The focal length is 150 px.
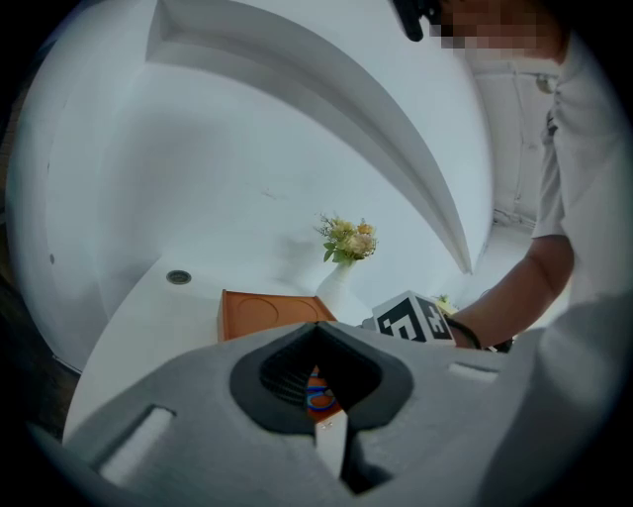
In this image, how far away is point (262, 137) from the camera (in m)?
0.362

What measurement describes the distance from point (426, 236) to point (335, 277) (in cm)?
91.8

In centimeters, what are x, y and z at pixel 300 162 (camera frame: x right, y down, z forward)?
(-5.3, -28.8, 43.9)

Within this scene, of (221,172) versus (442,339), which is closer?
(442,339)

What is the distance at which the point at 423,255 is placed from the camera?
1050mm

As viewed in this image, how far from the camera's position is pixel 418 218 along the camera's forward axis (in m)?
0.830

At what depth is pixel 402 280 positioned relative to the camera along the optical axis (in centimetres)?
102.2

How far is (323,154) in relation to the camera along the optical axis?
0.458m

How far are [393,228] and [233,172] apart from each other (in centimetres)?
76.1

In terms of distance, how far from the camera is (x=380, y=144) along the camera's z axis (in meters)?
0.524

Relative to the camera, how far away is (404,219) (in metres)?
0.765

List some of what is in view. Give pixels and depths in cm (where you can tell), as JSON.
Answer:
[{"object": "box", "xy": [267, 312], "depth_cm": 28.9}, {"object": "scissors", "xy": [318, 395]}]

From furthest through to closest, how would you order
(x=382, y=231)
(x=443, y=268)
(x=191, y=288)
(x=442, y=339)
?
(x=443, y=268)
(x=382, y=231)
(x=191, y=288)
(x=442, y=339)

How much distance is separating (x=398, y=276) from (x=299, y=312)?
882 mm

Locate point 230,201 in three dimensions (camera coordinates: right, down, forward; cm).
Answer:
(-25.6, -15.1, 39.8)

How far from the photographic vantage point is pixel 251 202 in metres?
0.425

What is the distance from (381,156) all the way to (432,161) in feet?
0.784

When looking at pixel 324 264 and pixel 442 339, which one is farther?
pixel 324 264
